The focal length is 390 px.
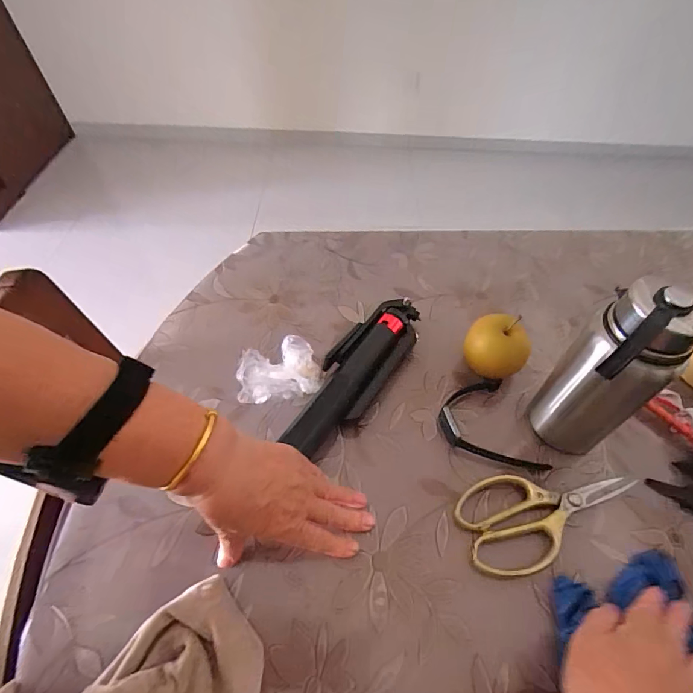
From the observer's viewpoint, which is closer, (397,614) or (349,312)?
(397,614)

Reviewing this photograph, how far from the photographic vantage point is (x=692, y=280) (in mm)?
606

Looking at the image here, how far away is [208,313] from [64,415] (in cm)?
34.0

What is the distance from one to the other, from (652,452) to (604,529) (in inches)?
5.25

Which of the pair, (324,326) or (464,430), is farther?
(324,326)

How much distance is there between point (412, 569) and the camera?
1.247ft

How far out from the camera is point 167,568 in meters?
0.39

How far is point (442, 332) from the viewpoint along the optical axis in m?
0.54

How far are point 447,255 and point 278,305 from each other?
0.938ft

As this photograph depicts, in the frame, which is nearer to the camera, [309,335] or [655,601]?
[655,601]

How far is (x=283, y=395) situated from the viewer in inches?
18.84

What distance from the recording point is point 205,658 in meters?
0.32

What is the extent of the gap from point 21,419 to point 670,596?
53.4cm

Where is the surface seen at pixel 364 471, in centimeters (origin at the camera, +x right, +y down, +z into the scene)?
(2.3, 13.8, 43.1)

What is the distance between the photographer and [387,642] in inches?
13.64

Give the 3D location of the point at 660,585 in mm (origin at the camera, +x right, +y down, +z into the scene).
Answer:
(301, 228, 343)

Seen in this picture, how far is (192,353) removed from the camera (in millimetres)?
553

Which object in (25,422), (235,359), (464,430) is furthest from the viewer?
(235,359)

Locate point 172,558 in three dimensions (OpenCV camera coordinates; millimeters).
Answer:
(-165, 205, 393)

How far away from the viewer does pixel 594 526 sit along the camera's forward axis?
38.5 centimetres

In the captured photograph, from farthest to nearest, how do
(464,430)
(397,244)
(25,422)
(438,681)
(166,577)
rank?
1. (397,244)
2. (464,430)
3. (166,577)
4. (438,681)
5. (25,422)

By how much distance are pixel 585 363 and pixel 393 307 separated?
0.24 m

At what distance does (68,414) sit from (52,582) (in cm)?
24.0
